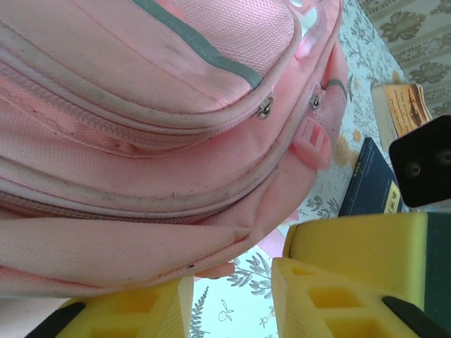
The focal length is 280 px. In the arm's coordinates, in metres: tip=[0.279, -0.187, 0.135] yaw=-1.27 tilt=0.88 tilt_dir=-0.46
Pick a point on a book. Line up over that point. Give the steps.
Book: at (373, 193)
Where the gripper would land: (116, 240)
Error right in the picture ≈ 0.352 m
Error up in the picture ≈ 0.041 m
Picture right, in the arm's axes = (cos(yaw), sin(yaw)) = (cos(-1.27), sin(-1.27)) = (0.296, -0.955)
Picture up, in the arm's axes = (-sin(yaw), cos(yaw)) = (0.955, 0.296)
Move = error right · picture right + error up · picture up = 0.352 · (0.296, -0.955) + 0.041 · (0.955, 0.296) = (0.143, -0.324) m
Target = tip + move = (0.279, -0.187) + (0.143, -0.324) = (0.422, -0.511) m
Distance to move = √(0.143² + (-0.324)²) = 0.354 m
Lined up before moving (within 0.02 m)? 0.354 ≥ 0.02, so no
